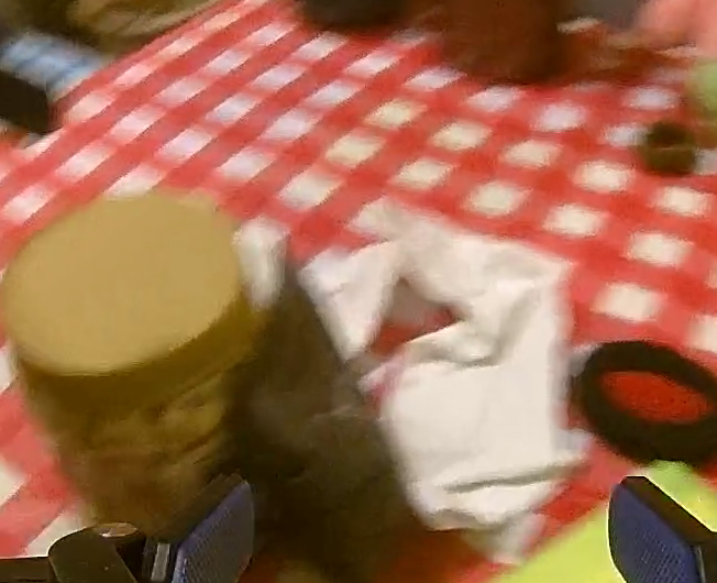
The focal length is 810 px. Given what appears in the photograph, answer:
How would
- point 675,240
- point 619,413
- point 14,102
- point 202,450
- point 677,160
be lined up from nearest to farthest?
point 14,102
point 202,450
point 619,413
point 675,240
point 677,160

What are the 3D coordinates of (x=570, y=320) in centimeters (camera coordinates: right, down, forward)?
(11.0, 1.5, 41.9)

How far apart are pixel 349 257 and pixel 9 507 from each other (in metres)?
0.229

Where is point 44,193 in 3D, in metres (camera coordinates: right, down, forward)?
(-0.213, -0.066, 0.525)

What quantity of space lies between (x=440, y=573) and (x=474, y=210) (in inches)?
9.55

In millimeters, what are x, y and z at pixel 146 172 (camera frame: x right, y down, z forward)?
(-143, -80, 537)

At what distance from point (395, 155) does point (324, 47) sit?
0.168 meters

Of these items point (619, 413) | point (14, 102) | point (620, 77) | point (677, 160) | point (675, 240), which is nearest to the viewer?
point (14, 102)

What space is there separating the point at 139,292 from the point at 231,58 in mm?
433

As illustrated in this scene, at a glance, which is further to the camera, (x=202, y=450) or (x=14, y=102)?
(x=202, y=450)

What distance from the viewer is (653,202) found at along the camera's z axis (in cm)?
48.9

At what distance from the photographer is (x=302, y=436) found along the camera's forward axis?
26.4 centimetres

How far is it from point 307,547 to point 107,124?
39.5 cm

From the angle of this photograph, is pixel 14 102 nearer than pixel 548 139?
Yes

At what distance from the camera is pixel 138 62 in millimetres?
651

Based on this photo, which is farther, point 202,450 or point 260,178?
point 260,178

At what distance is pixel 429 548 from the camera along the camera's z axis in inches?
12.82

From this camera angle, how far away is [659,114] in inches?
22.14

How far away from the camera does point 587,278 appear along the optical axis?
442mm

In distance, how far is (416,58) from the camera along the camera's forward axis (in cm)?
64.2

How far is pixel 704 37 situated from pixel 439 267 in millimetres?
258

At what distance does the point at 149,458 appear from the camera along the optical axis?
265mm

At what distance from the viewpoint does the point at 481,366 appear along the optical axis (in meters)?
0.398
